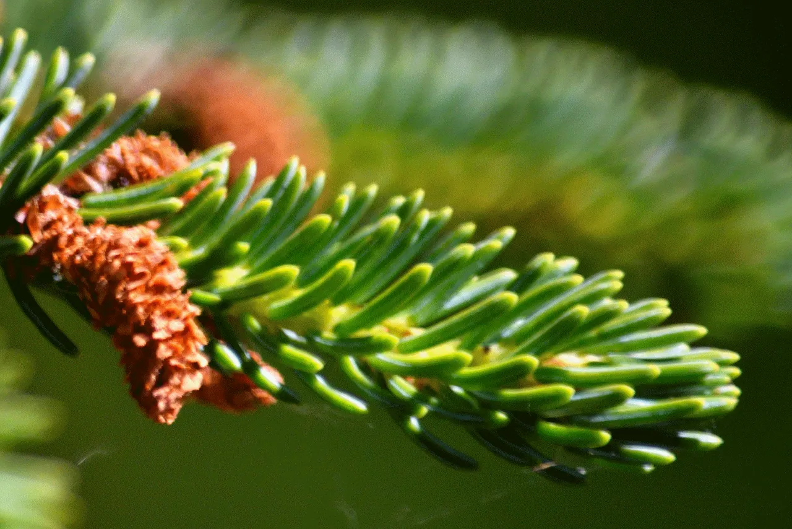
What's the camera depth reading for the surface at (519, 207)?
Answer: 15.0 cm
The surface at (171, 374) is how far from the camera?
Answer: 9.2 cm
From where this photo was taken, how far away is the fuzzy brown cone at (238, 112)?
Answer: 13.0 cm
Now find how far the surface at (171, 374) is from the fuzzy brown cone at (238, 112).
Answer: 4.6 cm
What's the range from the camera to the surface at (386, 135)?
Answer: 13.6 cm
What's the depth to the surface at (43, 14)?
Answer: 11.8 cm
Checking: how far is the surface at (43, 14) from the surface at (386, 135)?
Answer: 4.0 cm
